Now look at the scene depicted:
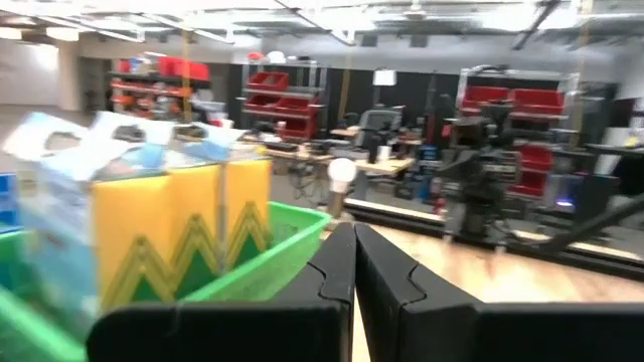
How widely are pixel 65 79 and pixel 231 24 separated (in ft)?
9.197

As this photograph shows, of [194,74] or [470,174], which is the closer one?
[470,174]

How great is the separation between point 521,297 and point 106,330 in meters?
0.610

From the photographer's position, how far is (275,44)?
17.462 feet

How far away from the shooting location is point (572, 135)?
361.4 cm

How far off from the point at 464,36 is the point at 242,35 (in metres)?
3.486

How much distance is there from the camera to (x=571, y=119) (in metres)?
3.780

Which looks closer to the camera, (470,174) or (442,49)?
(470,174)

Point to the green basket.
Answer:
(272, 250)

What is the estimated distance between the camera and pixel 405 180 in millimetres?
2256

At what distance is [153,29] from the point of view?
5.422m

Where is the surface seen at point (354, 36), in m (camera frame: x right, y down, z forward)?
(0.457, -2.246, 4.948)

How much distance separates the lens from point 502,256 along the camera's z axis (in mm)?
665

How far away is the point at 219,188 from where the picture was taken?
14.6 cm

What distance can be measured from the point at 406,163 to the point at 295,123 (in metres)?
3.100

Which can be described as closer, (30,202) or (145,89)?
(30,202)

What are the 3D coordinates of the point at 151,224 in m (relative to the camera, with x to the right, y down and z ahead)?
(-0.063, 0.015, 0.117)

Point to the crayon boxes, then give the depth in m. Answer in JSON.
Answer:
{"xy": [191, 231], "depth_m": 0.133}

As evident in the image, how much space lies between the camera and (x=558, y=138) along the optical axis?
366.1 centimetres
